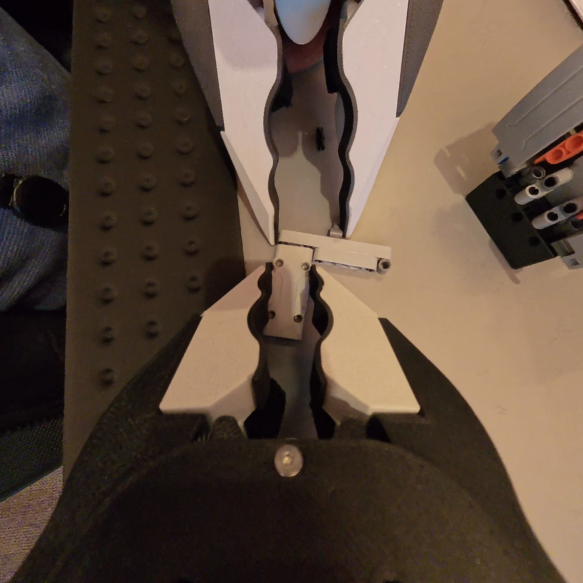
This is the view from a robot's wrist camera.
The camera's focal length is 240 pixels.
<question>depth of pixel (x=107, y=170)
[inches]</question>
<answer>~5.8 inches</answer>
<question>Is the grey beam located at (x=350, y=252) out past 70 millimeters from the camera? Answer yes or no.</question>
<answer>Yes</answer>
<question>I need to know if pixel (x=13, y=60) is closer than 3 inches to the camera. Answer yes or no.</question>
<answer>No</answer>
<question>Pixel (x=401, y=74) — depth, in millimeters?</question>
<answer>~102 millimeters</answer>
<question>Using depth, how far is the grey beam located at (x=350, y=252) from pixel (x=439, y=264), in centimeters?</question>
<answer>~5.8 centimeters</answer>
